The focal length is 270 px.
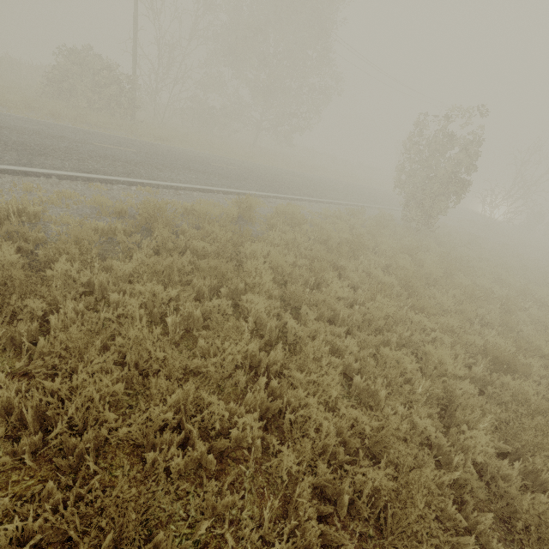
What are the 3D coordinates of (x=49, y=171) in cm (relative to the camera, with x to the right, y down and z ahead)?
(-576, -264, 702)

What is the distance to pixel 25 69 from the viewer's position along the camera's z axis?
21031 millimetres

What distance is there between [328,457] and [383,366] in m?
1.68

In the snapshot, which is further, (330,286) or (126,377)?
(330,286)

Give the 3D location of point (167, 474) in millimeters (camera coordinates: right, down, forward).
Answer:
(-984, 1846, 2529)

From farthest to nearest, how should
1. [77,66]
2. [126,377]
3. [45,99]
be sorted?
[77,66] → [45,99] → [126,377]

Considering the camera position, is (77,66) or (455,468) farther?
(77,66)

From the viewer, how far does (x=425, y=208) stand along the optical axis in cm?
1370

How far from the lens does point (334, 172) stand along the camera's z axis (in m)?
28.6

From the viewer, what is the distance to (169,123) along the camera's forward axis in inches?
1024

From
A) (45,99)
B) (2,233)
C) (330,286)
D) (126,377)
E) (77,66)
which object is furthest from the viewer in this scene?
(77,66)

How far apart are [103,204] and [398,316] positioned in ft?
21.9

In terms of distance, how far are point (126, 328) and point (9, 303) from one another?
1432 mm

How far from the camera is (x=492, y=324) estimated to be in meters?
7.14

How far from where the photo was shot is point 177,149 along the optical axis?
573 inches

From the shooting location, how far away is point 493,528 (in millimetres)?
2961

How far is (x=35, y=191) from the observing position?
20.1 ft

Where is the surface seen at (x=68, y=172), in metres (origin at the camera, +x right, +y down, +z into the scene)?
(-5.48, -2.70, 7.30)

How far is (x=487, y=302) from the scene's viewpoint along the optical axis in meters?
8.48

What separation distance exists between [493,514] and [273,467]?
2633 mm

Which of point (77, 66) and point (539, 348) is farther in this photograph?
point (77, 66)
